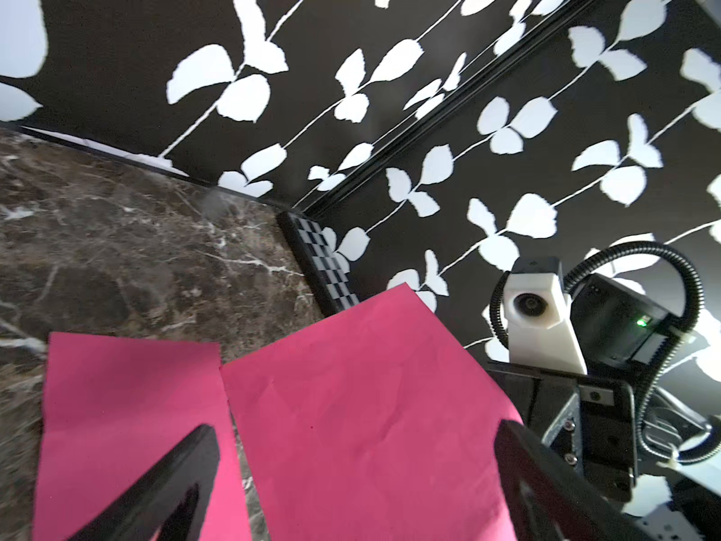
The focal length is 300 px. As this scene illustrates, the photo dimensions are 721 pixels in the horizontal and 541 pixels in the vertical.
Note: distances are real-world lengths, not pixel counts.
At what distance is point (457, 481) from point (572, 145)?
0.800 metres

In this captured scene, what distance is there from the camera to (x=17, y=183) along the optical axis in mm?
247

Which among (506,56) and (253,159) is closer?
(253,159)

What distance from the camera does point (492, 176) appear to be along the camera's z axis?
2.481 ft

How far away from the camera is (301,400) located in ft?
0.547

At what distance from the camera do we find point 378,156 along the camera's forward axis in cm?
81.3

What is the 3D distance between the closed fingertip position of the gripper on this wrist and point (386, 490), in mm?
68

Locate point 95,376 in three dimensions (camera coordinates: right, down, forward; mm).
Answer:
(-204, 76, 230)

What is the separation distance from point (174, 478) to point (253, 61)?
43.3 centimetres

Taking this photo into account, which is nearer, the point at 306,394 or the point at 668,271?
the point at 306,394

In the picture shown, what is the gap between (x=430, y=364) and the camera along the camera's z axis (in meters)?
0.185

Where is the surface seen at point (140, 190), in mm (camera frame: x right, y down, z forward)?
(-267, -92, 360)

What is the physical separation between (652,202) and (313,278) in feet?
2.432

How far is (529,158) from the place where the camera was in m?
0.732

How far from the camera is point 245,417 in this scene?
0.523 feet

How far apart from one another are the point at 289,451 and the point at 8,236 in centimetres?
26.9

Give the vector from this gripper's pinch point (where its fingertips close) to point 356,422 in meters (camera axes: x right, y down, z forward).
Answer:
(0.000, 0.027, 0.065)

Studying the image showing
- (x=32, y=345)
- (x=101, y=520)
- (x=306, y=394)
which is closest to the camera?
(x=101, y=520)

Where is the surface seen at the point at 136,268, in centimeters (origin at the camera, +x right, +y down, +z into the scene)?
(-23.0, -0.2, 30.5)

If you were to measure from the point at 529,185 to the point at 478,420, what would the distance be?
0.717m

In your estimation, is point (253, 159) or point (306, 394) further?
point (253, 159)

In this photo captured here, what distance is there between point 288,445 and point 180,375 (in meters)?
0.193

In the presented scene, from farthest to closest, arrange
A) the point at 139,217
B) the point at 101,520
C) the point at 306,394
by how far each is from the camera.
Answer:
the point at 139,217 → the point at 306,394 → the point at 101,520

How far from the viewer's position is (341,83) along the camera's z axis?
499mm

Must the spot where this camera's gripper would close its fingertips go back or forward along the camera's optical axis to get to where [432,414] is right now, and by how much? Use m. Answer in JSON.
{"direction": "forward", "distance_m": 0.070}

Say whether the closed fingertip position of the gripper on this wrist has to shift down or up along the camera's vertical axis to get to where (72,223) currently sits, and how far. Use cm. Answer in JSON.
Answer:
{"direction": "up", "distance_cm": 8.8}

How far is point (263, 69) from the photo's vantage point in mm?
393
